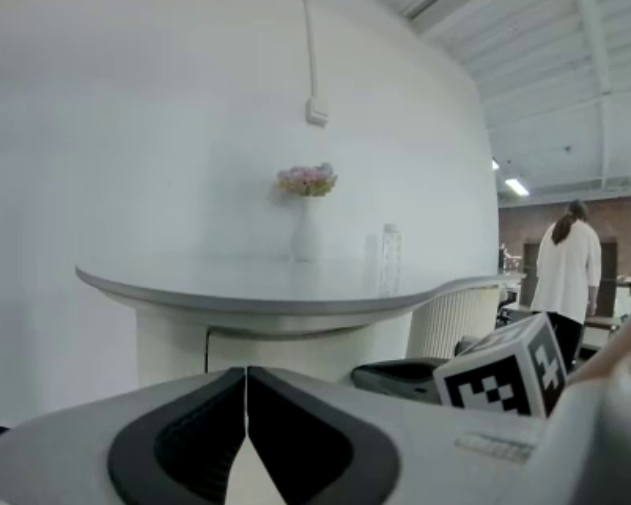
Need to know how much deeper the spot at (279, 112) is than the spot at (447, 389). In m, please. Leave out the unit.
=> 0.652
How far is the spot at (417, 68) from where the picture was taken? In m, please. Leave out the unit.
=> 1.392
The spot at (332, 302) and the spot at (261, 175): which one is nearer to the camera?
=> spot at (332, 302)
Is the spot at (439, 154) nearer than 2 m to the camera or not?
=> yes
From where this photo was taken, how far away is the spot at (99, 307)? In m, please. Leave out the unit.
=> 0.491
